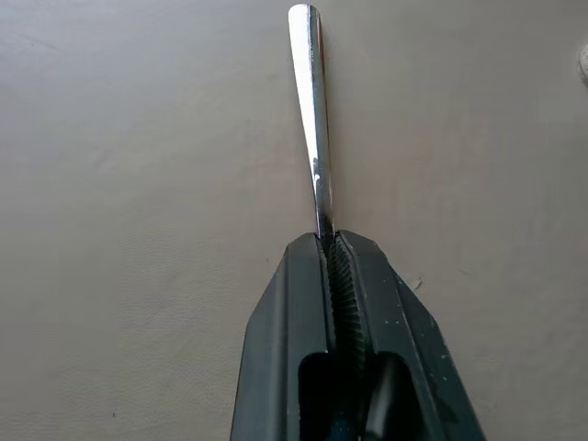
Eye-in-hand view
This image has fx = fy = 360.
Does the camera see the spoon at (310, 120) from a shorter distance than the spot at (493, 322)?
nope

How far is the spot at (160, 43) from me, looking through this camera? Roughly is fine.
14 centimetres

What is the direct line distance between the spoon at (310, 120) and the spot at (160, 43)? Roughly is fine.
7 centimetres

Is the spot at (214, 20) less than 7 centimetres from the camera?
nope

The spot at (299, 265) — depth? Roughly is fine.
8 centimetres

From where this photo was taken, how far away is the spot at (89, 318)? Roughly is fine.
10 centimetres

